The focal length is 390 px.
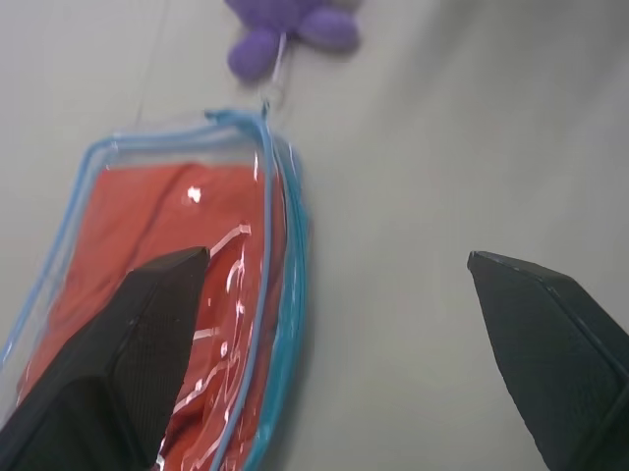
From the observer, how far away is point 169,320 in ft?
0.24

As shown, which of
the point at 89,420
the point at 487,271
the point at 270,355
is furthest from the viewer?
the point at 270,355

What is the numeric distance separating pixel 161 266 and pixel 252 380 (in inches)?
3.78

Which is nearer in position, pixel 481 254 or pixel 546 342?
pixel 546 342

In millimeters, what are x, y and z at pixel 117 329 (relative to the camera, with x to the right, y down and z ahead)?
(-31, 15, 62)

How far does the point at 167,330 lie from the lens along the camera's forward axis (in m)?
0.07

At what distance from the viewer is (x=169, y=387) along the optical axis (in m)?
0.07

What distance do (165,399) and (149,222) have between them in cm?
16.5

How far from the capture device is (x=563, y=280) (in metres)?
0.07

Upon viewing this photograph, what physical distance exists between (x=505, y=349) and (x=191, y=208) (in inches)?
6.83

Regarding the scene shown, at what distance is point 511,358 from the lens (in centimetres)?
8.2

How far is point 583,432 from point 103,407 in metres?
0.08

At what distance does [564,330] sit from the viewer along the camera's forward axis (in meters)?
0.07

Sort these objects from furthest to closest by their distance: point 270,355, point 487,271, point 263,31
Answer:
point 263,31, point 270,355, point 487,271

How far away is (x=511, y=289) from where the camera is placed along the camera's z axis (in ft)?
0.27

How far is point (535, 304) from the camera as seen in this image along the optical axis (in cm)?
7.4

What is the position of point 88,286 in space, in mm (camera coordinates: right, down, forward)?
(-128, 28, 220)

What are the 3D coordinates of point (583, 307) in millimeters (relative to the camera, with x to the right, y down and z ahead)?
(46, 12, 66)

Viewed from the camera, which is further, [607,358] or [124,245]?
[124,245]

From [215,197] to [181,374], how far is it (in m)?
0.14

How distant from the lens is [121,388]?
59 mm

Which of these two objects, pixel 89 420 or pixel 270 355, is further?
pixel 270 355

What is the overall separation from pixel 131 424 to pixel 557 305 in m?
0.07
